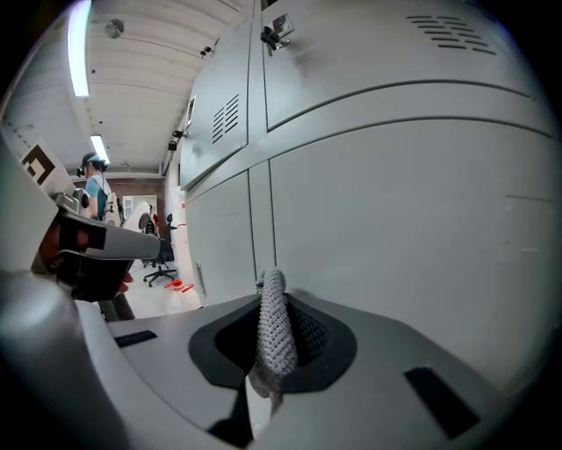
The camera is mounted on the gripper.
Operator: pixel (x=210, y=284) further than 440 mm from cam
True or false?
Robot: false
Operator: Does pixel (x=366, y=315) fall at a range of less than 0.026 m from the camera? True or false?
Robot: false
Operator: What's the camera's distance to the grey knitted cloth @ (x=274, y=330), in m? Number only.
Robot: 0.060
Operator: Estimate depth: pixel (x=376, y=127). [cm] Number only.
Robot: 6.1
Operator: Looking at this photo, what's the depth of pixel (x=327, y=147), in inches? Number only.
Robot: 3.3
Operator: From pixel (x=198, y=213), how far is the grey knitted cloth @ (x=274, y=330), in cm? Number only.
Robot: 25.6
